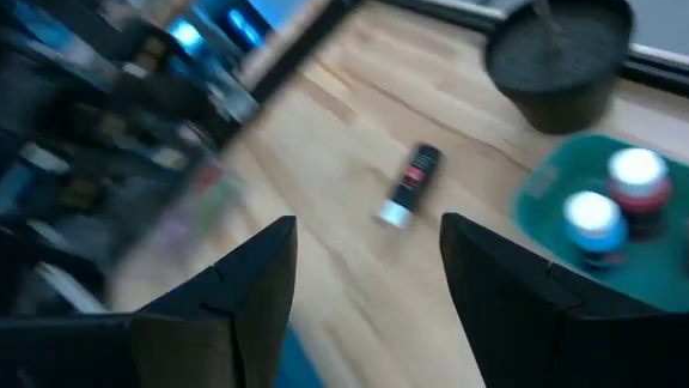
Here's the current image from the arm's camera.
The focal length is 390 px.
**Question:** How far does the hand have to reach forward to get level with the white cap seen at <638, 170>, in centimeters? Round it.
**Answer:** about 14 centimeters

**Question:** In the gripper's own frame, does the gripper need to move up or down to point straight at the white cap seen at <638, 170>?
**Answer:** down

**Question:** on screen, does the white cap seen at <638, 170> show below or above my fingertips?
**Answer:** above

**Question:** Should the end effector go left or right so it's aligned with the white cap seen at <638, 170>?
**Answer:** right

